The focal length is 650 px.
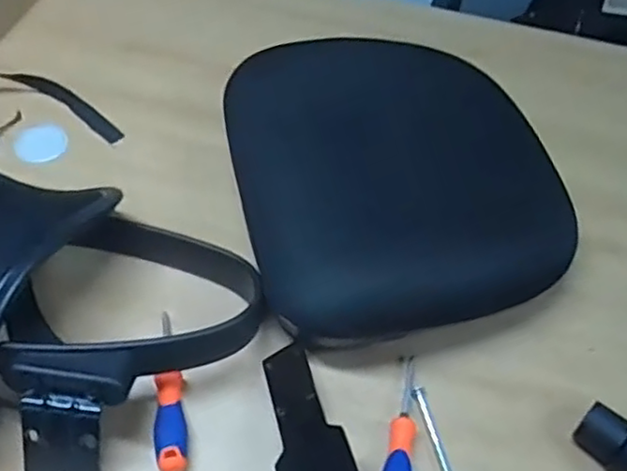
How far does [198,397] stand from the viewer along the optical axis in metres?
0.721

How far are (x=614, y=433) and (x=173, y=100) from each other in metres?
0.739

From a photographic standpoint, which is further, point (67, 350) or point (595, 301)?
point (595, 301)

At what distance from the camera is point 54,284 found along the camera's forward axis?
797 millimetres

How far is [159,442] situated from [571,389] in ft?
1.492

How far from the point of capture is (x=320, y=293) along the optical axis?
2.530 feet

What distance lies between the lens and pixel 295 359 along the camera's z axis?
70.9cm

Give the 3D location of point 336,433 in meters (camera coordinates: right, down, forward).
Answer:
(0.023, 0.189, 0.616)

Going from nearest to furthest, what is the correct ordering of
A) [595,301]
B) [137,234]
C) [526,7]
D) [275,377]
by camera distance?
[275,377] < [137,234] < [595,301] < [526,7]

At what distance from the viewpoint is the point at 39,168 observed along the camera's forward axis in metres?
0.903

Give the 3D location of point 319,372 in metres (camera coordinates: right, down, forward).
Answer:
(0.007, 0.154, 0.730)

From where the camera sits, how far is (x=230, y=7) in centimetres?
120.8

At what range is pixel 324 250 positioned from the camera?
80.2 centimetres

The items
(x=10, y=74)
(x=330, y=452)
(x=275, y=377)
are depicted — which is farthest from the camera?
(x=10, y=74)

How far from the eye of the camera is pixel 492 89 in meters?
0.924

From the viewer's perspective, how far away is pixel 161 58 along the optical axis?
1046mm

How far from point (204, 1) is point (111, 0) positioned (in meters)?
0.162

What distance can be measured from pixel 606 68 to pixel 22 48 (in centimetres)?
97.2

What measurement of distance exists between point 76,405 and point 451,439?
377 millimetres

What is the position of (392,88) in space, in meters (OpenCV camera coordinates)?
(0.120, -0.224, 0.979)

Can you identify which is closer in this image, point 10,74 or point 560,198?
point 560,198

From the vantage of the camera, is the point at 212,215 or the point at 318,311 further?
the point at 212,215

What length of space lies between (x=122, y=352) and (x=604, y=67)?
3.102ft
